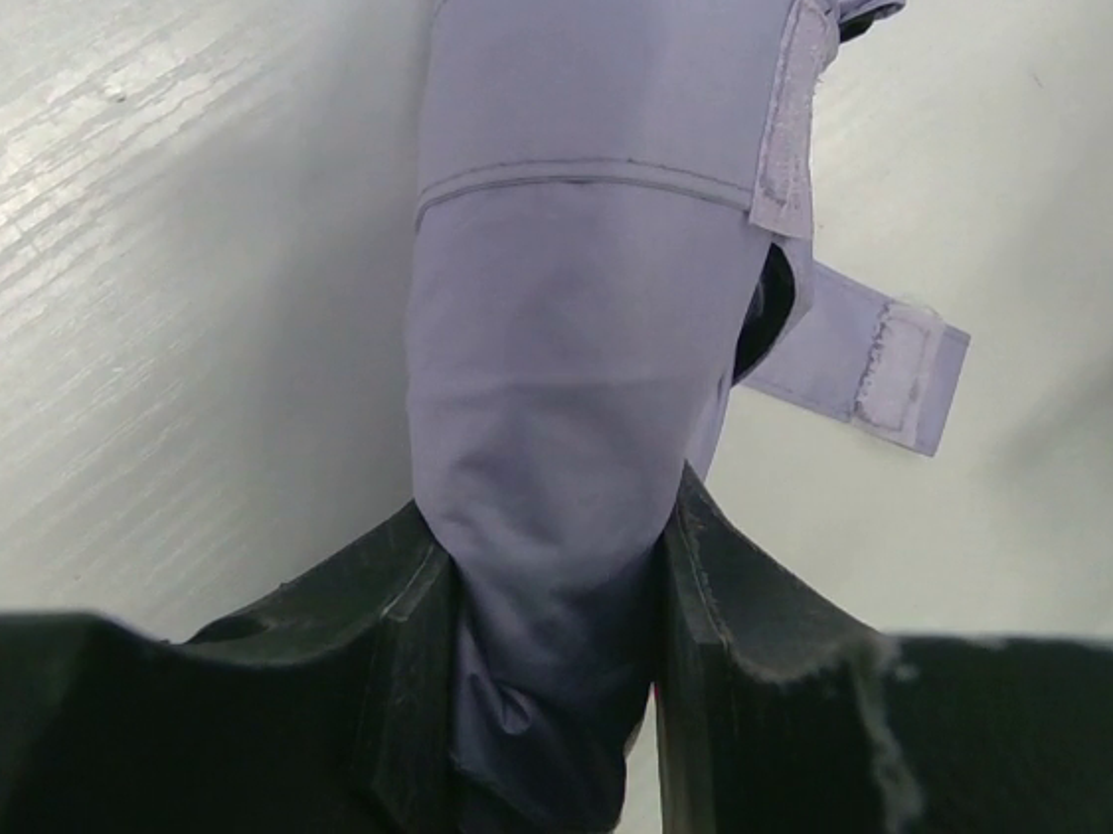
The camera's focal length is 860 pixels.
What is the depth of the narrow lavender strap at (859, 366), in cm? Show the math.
Physical span: about 2.9 cm
Edge pixels: (838, 420), (887, 297)
Apparent span = sqrt((887 - 838)^2 + (420 - 297)^2) = 132 px
Depth = focal length * physical span / apparent span = 860 * 2.9 / 132 = 18.9 cm
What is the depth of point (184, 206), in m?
0.131
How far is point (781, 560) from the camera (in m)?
0.190
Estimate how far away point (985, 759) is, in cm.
3.1
